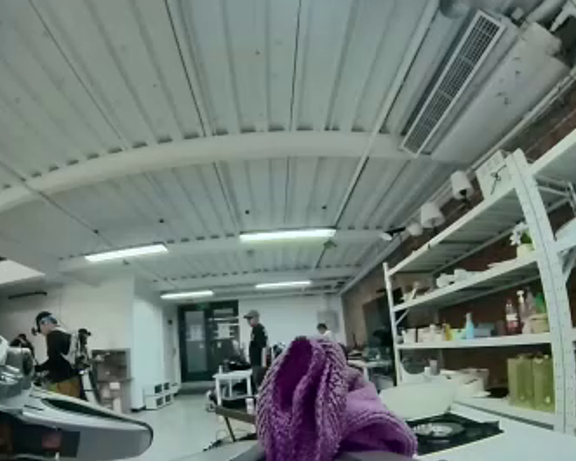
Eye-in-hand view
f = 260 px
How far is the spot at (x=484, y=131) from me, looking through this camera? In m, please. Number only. 1.903
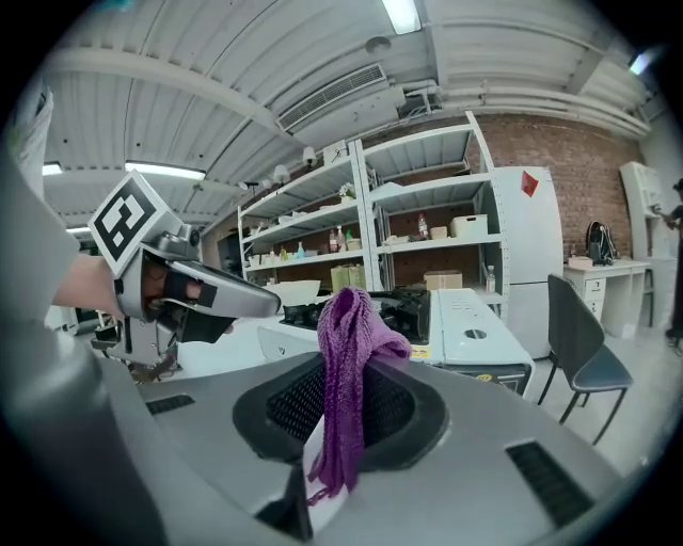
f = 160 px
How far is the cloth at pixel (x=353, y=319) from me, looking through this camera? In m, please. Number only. 0.095
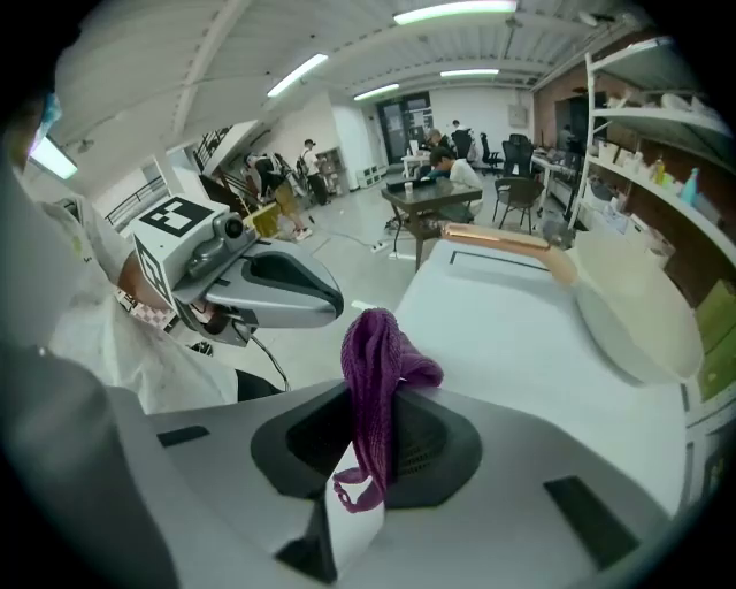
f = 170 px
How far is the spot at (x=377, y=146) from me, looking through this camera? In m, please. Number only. 4.630
